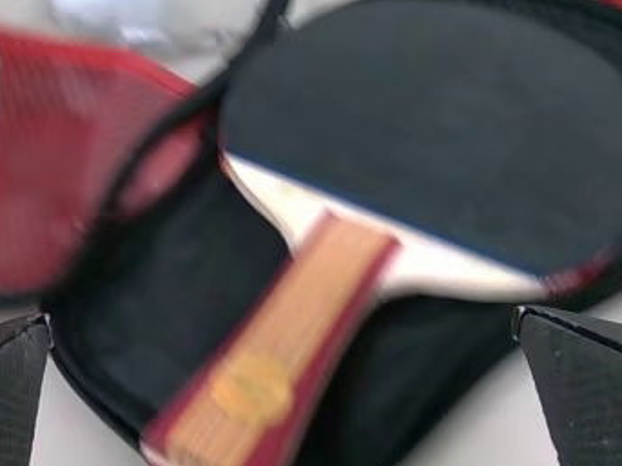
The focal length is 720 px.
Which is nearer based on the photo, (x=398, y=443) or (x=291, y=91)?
(x=398, y=443)

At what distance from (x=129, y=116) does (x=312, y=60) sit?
78 mm

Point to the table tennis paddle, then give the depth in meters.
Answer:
(398, 185), 0.247 meters

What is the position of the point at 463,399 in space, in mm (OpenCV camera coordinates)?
(43, 48, 210)

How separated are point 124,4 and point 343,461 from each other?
0.203 m

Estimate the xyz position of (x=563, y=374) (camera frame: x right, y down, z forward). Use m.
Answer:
(0.033, 0.019, 0.098)

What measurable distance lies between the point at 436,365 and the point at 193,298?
0.073 m

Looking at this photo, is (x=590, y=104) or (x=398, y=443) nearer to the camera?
(x=398, y=443)

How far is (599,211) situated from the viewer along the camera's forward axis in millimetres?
249

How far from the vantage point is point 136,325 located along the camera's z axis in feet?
0.675

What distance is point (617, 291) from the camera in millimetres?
234

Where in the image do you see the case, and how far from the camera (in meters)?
(369, 332), 0.213 meters

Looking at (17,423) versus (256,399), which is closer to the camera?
(17,423)

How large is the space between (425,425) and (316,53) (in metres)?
0.158

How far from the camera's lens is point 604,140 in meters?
0.275

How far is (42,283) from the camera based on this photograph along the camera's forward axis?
0.690 ft

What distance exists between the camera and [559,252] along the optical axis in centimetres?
23.4

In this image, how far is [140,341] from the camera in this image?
0.665 ft

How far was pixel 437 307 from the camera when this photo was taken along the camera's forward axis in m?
0.221
